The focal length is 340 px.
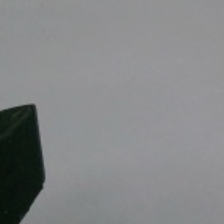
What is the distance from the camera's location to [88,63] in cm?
25.5

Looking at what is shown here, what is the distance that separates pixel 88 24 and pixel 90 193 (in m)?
0.155

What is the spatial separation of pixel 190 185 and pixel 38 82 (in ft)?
0.385

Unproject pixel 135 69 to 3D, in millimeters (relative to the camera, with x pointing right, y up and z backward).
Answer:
(18, 32, -259)

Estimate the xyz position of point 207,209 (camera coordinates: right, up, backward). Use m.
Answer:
(0.054, -0.056, -0.187)

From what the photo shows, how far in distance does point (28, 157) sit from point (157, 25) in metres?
0.246

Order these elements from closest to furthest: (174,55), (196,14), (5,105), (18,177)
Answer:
(18,177) < (5,105) < (174,55) < (196,14)

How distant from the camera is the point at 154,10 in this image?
0.323m

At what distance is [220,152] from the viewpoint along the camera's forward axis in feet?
0.711

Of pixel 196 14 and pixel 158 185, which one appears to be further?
pixel 196 14

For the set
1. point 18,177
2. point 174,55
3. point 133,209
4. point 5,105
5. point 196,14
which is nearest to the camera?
point 18,177

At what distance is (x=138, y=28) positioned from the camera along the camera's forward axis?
0.296 meters

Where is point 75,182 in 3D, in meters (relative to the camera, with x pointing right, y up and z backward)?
(-0.018, -0.037, -0.187)

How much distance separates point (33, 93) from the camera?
0.226m

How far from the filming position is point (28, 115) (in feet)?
0.279

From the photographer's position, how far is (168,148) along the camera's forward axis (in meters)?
0.213

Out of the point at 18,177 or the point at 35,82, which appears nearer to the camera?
the point at 18,177

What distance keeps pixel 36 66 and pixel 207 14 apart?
18.8 cm

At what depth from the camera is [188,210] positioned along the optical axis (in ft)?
0.606

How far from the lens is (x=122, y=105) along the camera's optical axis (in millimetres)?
231

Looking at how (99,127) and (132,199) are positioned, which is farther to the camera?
(99,127)

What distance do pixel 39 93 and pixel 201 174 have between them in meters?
0.113
